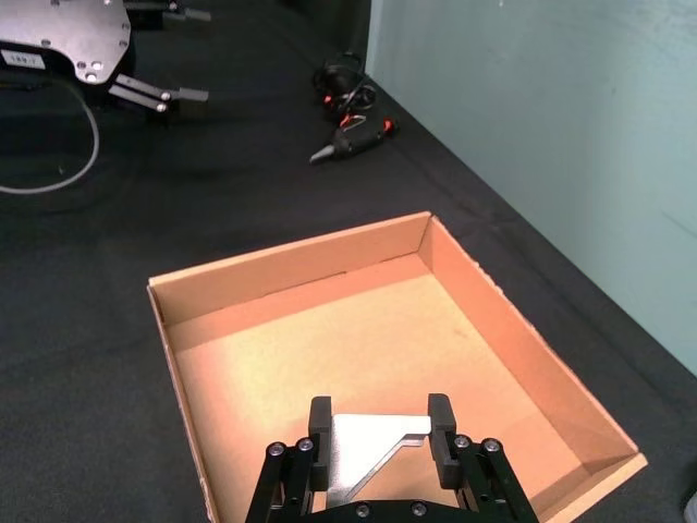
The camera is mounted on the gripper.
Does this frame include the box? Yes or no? yes
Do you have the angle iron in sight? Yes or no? yes
